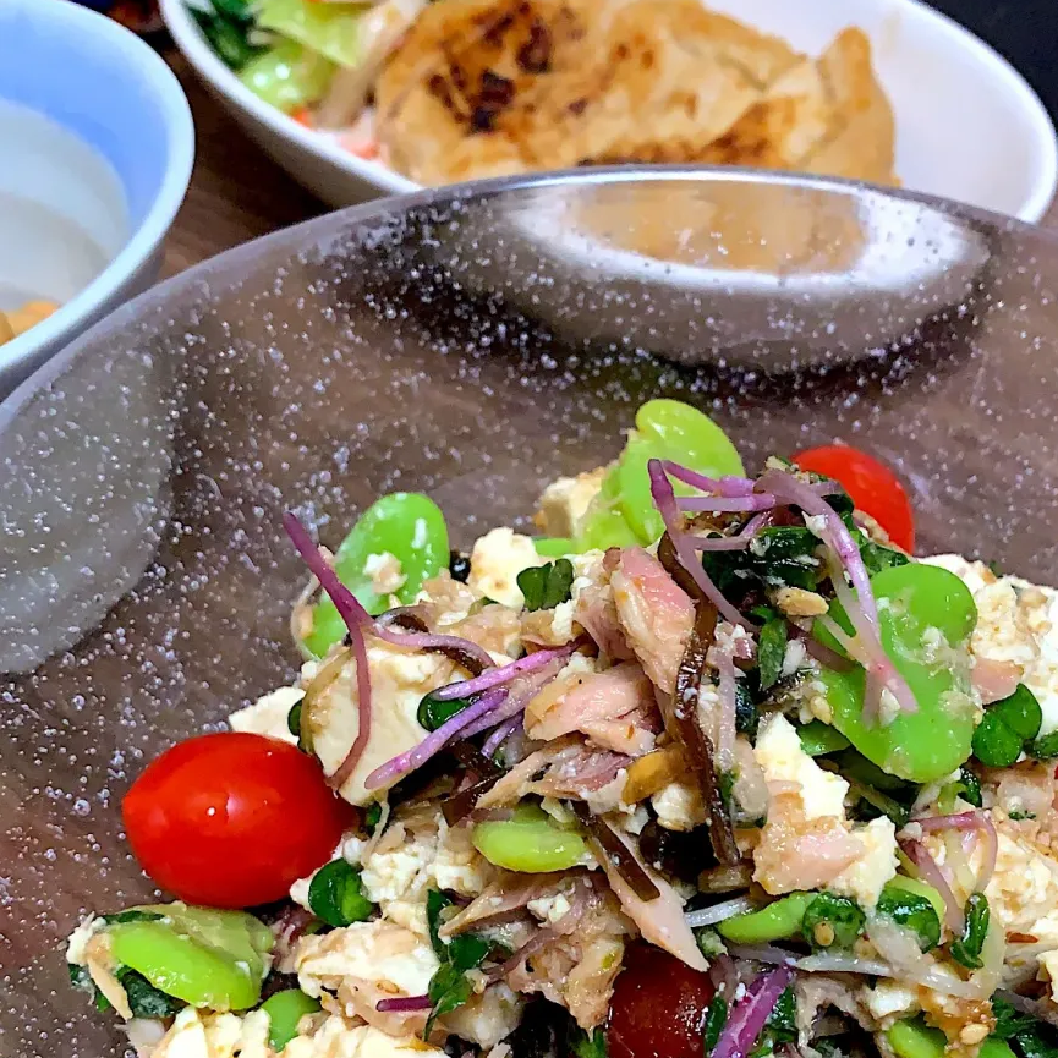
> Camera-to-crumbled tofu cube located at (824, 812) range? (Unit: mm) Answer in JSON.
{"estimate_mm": 240}
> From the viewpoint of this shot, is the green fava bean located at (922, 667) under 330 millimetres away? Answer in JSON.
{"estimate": true}
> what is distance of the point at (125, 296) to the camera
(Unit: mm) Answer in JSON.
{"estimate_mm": 302}
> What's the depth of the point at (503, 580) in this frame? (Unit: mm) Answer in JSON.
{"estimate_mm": 289}
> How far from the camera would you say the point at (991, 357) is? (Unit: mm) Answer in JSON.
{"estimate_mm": 330}
